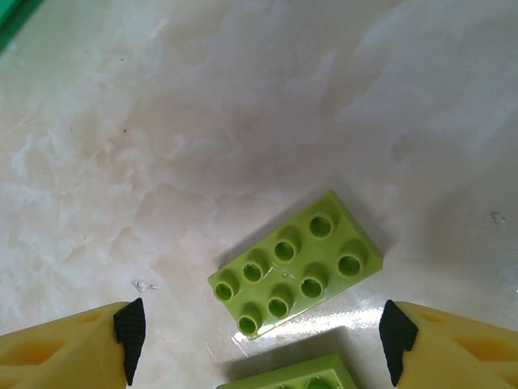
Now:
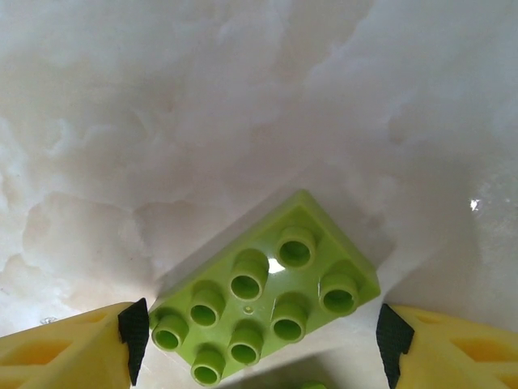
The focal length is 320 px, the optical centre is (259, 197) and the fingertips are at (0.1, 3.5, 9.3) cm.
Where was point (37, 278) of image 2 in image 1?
[138, 246]
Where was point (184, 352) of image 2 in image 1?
[233, 307]
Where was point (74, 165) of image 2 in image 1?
[181, 165]
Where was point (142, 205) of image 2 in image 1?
[220, 196]
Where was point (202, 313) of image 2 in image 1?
[251, 272]
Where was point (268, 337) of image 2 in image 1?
[297, 298]
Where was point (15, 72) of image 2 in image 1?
[159, 105]
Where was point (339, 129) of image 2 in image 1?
[358, 150]
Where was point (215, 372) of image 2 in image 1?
[254, 323]
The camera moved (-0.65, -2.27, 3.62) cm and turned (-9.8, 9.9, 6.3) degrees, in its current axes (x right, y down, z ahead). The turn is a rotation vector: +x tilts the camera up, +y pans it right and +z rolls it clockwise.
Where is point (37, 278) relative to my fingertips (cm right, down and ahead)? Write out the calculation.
Match in image 1: (138, 246)
Lens distortion: small
Without the rotation = (138, 246) rotated by (9.8, -9.9, -6.3) degrees = (76, 210)
Disparity in y = 210 - 278 = -68 px
Pixels from centre = 210 - 197 = 13 px
Depth = (focal length * move down - pixels from centre * move ahead) / disparity = (320 * (-2.27) - 13 * 3.62) / (-68) = (-726.4 - 47.06) / (-68) = -773.46 / (-68) = 11.4 cm
Right of the camera = (x - centre x) * depth / focal length = (37 - 259) * 11.4 / 320 = -7.9 cm
Down from the camera = (y - centre y) * depth / focal length = (278 - 197) * 11.4 / 320 = 2.9 cm
From the fingertips = (right, down, depth) - fingertips = (-7.9, 2.9, 11.4) - (0.1, 3.5, 9.3) = (-8.0, -0.6, 2.1) cm
Between the fingers? no
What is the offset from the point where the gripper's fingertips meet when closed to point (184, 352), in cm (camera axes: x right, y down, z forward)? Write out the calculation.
Match in image 1: (233, 307)
Lens distortion: small
Without the rotation = (233, 307) rotated by (9.8, -9.9, -6.3) degrees = (188, 256)
Disparity in y = 256 - 352 = -96 px
Pixels from centre = 256 - 197 = 59 px
Depth = (focal length * move down - pixels from centre * move ahead) / disparity = (320 * (-2.27) - 59 * 3.62) / (-96) = (-726.4 - 213.58) / (-96) = -939.98 / (-96) = 9.8 cm
Right of the camera = (x - centre x) * depth / focal length = (184 - 259) * 9.8 / 320 = -2.3 cm
Down from the camera = (y - centre y) * depth / focal length = (352 - 197) * 9.8 / 320 = 4.7 cm
From the fingertips = (right, down, depth) - fingertips = (-2.3, 4.7, 9.8) - (0.1, 3.5, 9.3) = (-2.4, 1.2, 0.5) cm
Between the fingers? maybe
